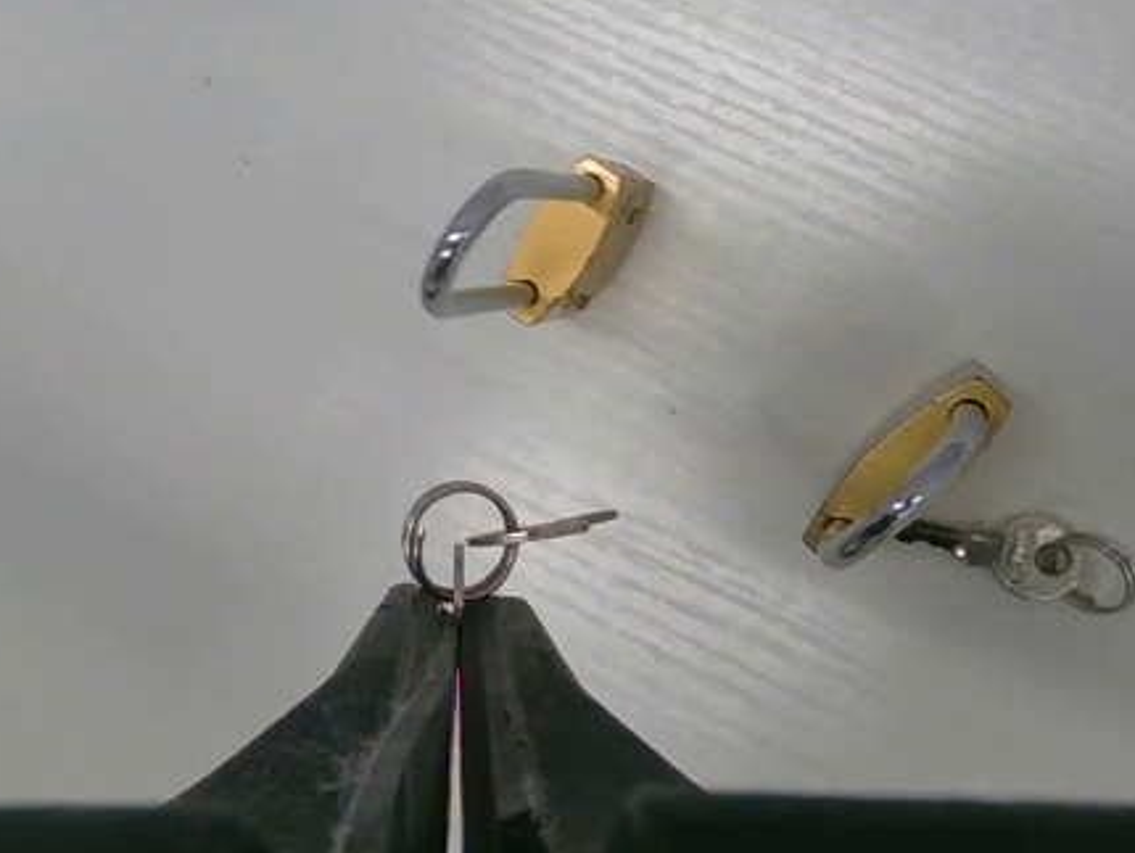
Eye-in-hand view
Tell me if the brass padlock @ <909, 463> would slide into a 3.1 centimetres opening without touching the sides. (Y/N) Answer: Y.
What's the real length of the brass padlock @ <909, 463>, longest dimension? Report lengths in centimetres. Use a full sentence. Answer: End to end, the brass padlock @ <909, 463> spans about 3.8 centimetres.
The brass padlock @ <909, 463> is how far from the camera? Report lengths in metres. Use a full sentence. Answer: The camera sees the brass padlock @ <909, 463> at a depth of 0.174 metres.
